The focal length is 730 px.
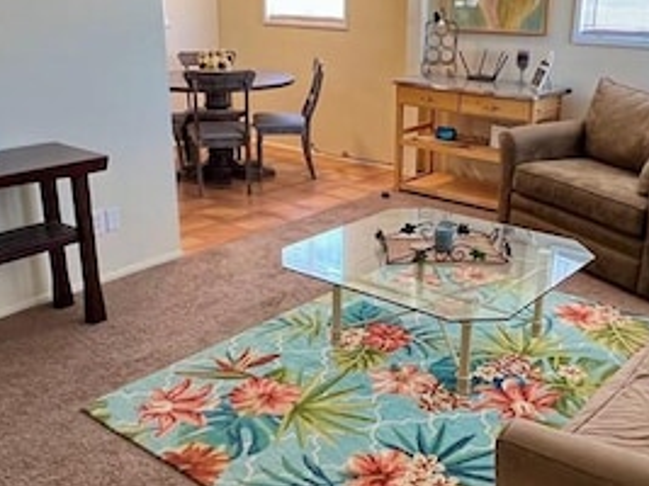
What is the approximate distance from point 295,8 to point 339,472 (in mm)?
4758

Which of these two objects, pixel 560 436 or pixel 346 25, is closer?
pixel 560 436

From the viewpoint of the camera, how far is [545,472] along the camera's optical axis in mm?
1325

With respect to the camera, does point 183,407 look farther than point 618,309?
No

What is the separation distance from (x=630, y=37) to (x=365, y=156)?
2.31 meters

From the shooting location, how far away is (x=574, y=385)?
264 cm

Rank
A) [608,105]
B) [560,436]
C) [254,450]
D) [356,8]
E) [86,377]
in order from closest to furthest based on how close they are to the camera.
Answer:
[560,436], [254,450], [86,377], [608,105], [356,8]

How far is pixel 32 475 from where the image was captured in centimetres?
227

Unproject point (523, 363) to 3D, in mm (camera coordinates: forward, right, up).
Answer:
(2801, 785, -468)

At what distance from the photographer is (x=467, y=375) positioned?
102 inches

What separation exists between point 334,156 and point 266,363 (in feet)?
11.8

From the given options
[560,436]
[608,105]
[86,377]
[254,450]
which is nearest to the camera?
[560,436]

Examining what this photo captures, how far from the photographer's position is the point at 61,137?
11.2 ft

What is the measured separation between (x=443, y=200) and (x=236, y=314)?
214 centimetres

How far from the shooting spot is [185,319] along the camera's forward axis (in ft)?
10.8

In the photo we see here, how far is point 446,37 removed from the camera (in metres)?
5.28

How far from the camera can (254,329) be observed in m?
3.16

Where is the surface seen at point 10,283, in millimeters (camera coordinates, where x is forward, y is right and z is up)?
(3384, -1383, -178)

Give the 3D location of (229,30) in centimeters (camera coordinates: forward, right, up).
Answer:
(663, -82, 190)

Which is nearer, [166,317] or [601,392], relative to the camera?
[601,392]

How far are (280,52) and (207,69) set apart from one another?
4.45 ft

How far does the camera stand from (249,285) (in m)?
3.63

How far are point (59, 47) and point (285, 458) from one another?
6.89ft
